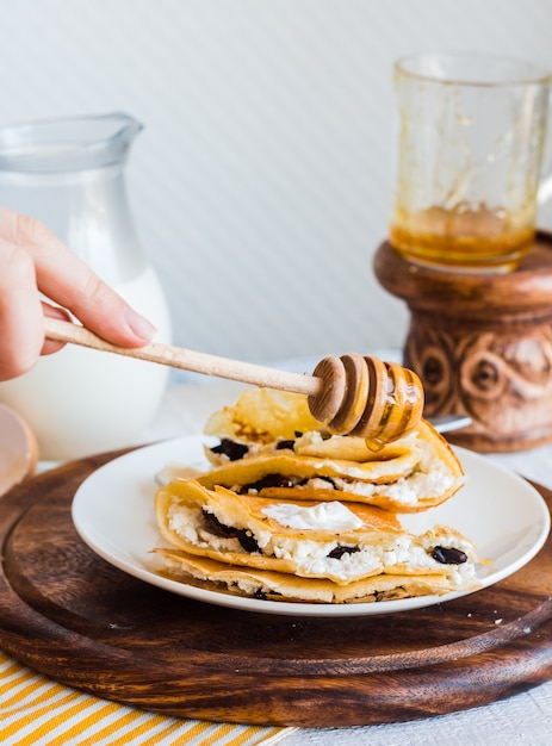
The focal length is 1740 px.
How far does the dollop of sour cream lie from the point of view of this shot (mm)? No need to be exact. -> ~692mm
Depth reading at the wooden honey dipper (mm)? No need to be exact. -> ~682mm
What does the dollop of sour cream measure lengthwise (mm)? No need to be exact. -> ~40mm
Determine the length of the wooden honey dipper. Measure in mm. No need to be exact. -> ~151mm
